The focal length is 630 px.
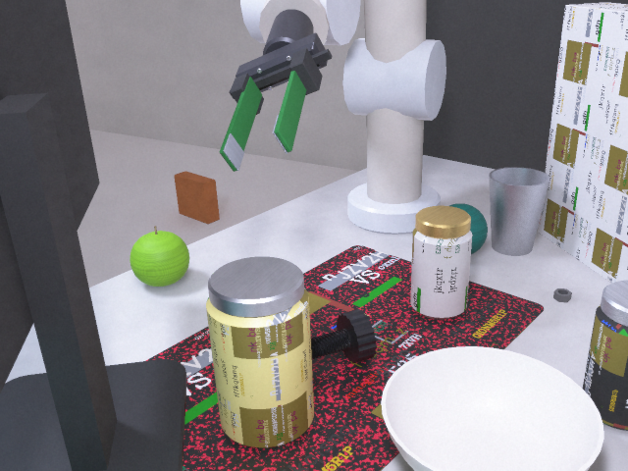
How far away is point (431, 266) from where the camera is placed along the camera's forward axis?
2.072 feet

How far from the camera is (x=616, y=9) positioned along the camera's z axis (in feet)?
2.183

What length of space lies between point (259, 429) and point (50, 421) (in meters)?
0.181

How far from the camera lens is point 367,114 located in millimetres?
852

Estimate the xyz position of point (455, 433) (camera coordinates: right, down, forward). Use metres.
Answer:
(0.113, 0.158, 0.503)

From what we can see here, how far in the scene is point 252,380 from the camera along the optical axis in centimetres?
46.5

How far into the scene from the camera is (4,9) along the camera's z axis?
0.420m

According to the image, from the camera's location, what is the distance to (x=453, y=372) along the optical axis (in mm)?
525

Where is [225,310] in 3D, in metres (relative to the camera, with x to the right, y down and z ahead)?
(-0.064, 0.054, 0.451)

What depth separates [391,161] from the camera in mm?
845

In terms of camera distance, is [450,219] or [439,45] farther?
[439,45]

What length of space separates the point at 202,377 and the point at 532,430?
291 mm

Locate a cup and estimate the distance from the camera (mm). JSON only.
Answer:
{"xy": [516, 208], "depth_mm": 756}

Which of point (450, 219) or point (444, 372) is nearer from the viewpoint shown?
point (444, 372)

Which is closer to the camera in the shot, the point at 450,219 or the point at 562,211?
the point at 450,219

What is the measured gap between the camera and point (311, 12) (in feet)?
2.234

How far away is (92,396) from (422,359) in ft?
0.840

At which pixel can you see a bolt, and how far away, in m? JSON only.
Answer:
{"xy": [347, 338], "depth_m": 0.584}

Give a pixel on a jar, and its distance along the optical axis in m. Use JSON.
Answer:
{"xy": [261, 350], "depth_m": 0.454}

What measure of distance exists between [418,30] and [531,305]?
36.0 centimetres
